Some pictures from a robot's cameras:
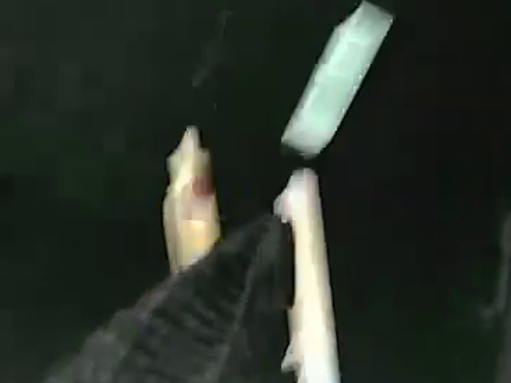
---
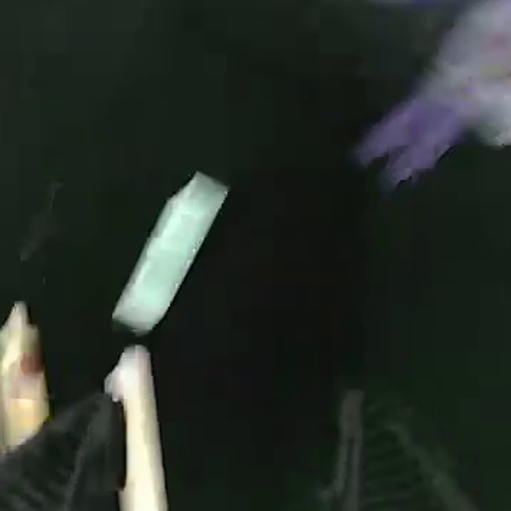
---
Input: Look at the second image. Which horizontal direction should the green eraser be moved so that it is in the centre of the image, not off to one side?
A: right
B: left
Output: A: right
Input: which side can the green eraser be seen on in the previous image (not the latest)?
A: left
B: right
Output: B: right
